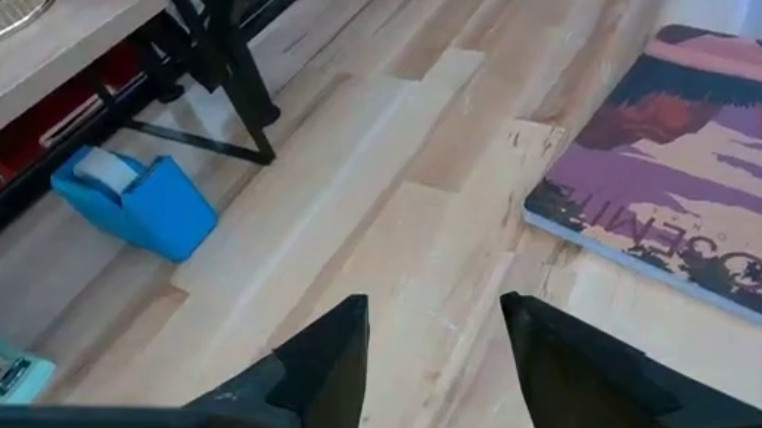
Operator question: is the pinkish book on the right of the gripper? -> yes
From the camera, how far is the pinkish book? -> 278 millimeters
